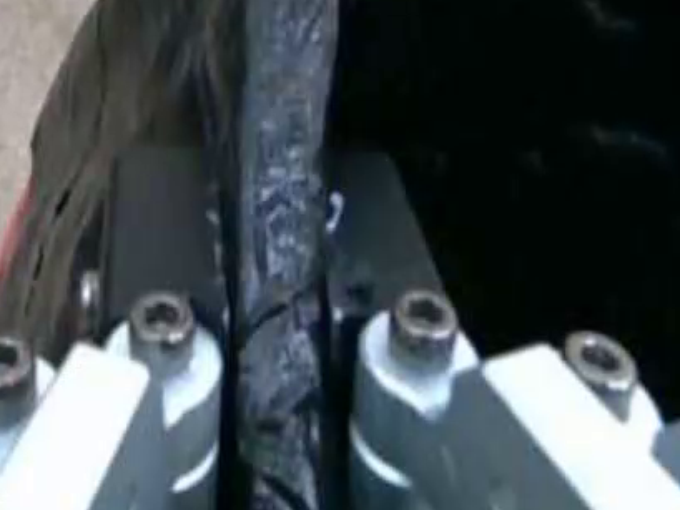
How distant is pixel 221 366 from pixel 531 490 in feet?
0.104

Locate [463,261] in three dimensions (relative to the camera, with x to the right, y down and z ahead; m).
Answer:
(0.037, 0.001, 0.274)

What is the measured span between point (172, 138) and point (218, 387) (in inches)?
1.46

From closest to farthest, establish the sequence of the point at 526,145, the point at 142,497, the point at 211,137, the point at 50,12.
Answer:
the point at 142,497
the point at 211,137
the point at 526,145
the point at 50,12

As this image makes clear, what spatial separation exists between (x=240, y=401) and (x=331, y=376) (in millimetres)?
11

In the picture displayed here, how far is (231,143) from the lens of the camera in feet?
0.328

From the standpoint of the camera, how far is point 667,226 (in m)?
0.262

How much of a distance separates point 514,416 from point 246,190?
35 mm

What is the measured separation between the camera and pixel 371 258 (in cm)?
10.3

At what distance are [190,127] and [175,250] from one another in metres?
0.021

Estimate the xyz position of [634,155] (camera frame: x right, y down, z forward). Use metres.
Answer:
(0.082, -0.022, 0.254)

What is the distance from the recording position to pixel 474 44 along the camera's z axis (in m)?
0.233

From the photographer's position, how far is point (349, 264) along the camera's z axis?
0.101 m

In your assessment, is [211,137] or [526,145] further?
[526,145]

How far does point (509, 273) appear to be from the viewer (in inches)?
10.80

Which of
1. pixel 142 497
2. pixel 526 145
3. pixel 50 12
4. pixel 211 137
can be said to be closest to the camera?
pixel 142 497

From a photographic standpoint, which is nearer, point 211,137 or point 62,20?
point 211,137

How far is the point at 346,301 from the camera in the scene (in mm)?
96

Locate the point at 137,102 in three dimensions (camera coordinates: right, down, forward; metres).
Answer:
(-0.032, -0.018, 0.127)

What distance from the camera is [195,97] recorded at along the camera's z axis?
0.370ft

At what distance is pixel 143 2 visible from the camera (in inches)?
5.29

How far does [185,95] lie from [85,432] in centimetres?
5.1

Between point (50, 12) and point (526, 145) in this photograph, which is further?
point (50, 12)
